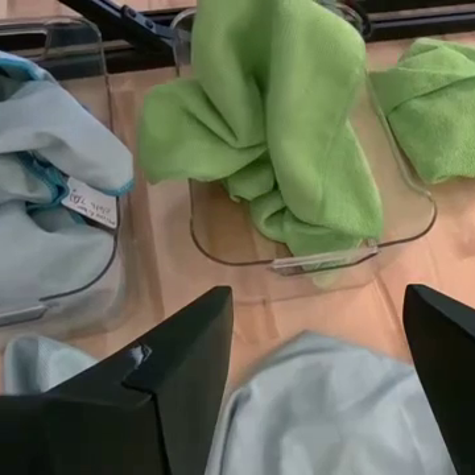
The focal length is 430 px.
Should the TCP slide left or right to align with the white tag at (x=91, y=206)?
Answer: Left.
Tell the distance of the fingers tips to the green basket at (x=306, y=238). Roughly is fine.
Answer: About 26 centimetres.
In the gripper frame, what is the left/right and up/down move toward the blue basket at (x=7, y=314)? Roughly is fine.
Answer: 18 centimetres left, 8 centimetres down.
Is the blue basket at (x=7, y=314) beyond where the jaws end up after a 31 centimetres advance along their pointing direction?
Answer: No.
How much does the wrist need to advance for the fingertips to be even with the white tag at (x=91, y=206)? Roughly is fine.
Answer: About 24 centimetres.
